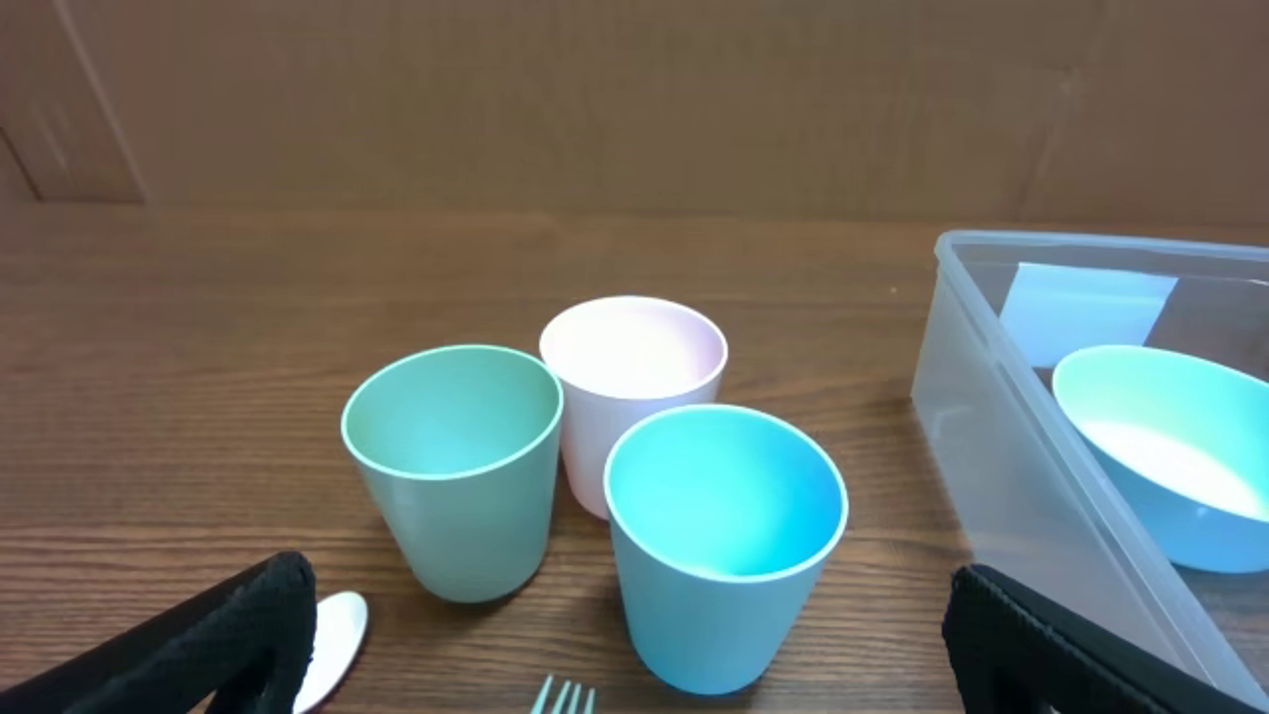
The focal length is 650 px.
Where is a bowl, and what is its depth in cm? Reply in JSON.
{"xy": [1164, 409], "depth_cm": 33.6}
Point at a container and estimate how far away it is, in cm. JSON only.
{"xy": [1041, 294], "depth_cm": 33.4}
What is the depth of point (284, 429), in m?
0.34
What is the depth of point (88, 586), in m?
0.26
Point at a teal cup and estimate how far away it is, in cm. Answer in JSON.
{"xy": [451, 417], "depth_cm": 27.5}
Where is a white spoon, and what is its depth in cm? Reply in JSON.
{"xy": [342, 611], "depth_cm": 24.9}
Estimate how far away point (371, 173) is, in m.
0.56
